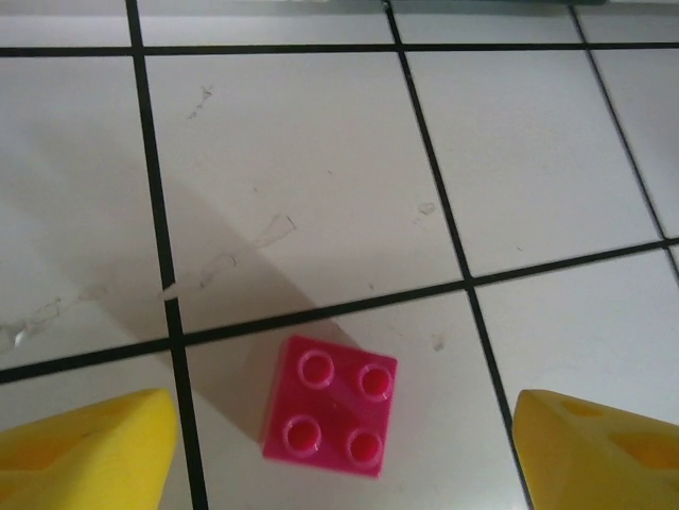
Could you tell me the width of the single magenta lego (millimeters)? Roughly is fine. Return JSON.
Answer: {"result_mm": 32}
